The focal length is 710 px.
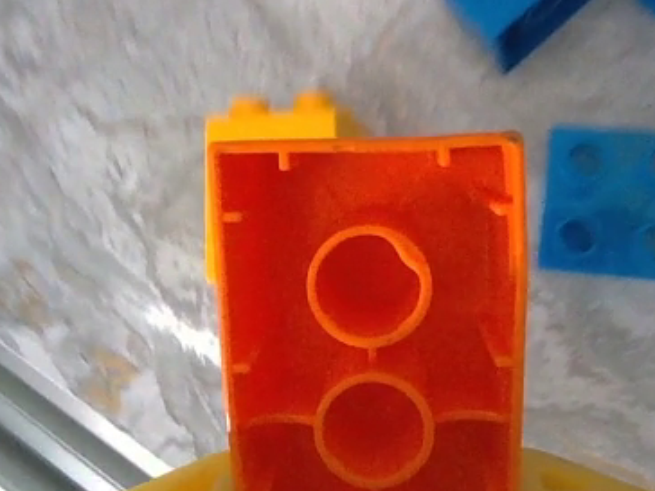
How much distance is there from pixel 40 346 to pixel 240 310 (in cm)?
15.9

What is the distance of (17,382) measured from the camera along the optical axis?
0.216 metres

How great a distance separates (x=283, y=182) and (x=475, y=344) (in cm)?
2.9

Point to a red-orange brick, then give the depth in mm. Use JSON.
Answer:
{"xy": [367, 459], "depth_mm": 78}

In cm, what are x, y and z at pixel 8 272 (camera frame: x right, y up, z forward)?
(-9.7, -0.8, 21.8)

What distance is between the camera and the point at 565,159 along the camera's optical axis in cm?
14.7

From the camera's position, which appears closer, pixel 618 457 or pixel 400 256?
pixel 400 256

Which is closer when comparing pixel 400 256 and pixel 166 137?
pixel 400 256

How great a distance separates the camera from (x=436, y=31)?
7.00 inches

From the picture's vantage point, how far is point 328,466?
0.247ft

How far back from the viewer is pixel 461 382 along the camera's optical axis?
3.17 inches

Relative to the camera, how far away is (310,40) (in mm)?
189

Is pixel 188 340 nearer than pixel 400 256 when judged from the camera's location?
No

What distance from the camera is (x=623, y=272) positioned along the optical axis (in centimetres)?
14.4

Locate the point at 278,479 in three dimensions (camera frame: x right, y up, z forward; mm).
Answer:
(-6, -27, 82)

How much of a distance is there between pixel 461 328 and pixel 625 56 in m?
0.113

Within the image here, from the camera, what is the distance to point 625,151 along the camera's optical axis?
0.473 ft

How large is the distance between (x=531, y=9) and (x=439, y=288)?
0.087 metres
